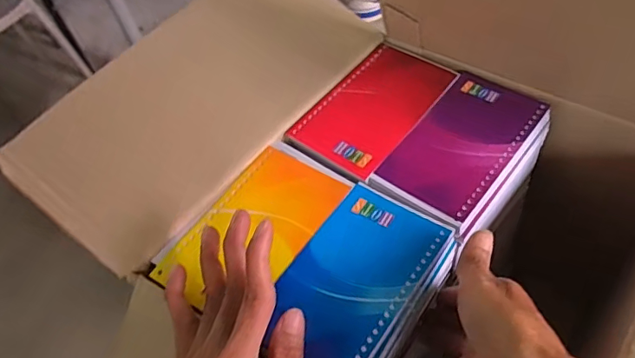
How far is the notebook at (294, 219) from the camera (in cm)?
36.0
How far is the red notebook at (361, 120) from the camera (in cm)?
41.8
